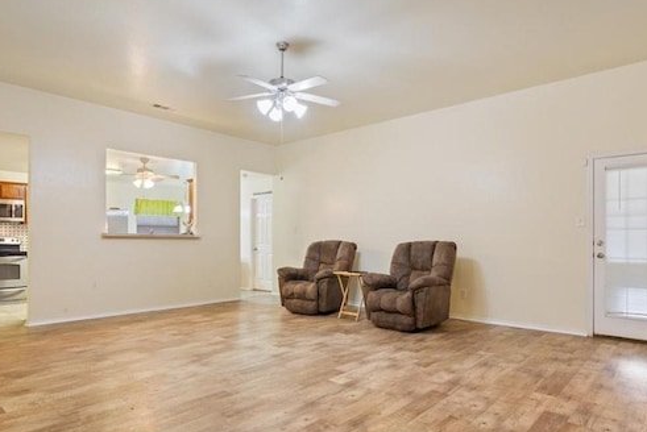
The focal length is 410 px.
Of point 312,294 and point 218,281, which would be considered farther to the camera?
point 218,281

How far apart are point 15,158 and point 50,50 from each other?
3.65 metres

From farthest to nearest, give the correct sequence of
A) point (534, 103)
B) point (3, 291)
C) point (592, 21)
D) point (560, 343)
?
point (3, 291)
point (534, 103)
point (560, 343)
point (592, 21)

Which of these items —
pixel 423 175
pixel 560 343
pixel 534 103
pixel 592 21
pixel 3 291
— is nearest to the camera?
pixel 592 21

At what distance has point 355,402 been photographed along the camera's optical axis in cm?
256

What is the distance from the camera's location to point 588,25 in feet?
11.5

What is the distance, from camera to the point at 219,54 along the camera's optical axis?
12.9 feet

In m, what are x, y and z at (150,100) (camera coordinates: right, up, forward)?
(-2.21, 1.46, 5.27)

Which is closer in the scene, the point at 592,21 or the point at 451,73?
the point at 592,21

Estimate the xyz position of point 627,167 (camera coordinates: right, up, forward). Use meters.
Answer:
(3.14, 0.49, 4.31)

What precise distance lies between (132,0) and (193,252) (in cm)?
409

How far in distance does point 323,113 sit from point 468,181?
219 centimetres

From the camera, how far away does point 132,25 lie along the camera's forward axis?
11.2ft

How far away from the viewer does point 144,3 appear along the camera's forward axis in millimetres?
3087

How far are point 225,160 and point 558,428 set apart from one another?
19.7 ft

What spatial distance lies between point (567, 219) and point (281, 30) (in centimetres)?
362

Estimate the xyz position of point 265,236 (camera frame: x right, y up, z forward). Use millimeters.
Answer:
(-1239, -448, 8624)

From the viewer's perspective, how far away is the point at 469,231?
17.5 ft

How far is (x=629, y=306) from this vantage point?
4.21m

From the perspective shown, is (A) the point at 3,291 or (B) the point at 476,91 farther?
(A) the point at 3,291

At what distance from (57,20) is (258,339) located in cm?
333

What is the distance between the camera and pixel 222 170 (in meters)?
6.91

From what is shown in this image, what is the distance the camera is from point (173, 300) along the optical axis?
6.16 meters
